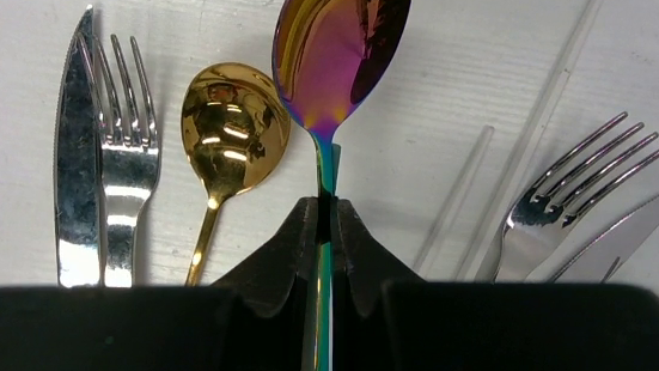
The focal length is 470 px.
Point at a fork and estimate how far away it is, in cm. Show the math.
Position in the image: (129, 141)
Endpoints: (102, 162), (159, 157)
Apparent size = sqrt((159 - 102)**2 + (162 - 157)**2) = 57 px
True size ~ 2.3 cm
Distance = focal length * true size / apparent size = 470 * 2.3 / 57 = 19.0 cm
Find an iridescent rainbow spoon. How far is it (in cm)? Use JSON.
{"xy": [342, 19], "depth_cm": 12.8}
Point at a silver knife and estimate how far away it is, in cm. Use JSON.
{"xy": [599, 259], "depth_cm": 18.5}
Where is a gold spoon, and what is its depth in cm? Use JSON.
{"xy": [236, 121], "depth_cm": 16.1}
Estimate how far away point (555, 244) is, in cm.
18.5
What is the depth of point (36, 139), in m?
0.18
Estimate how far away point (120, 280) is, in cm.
18.9
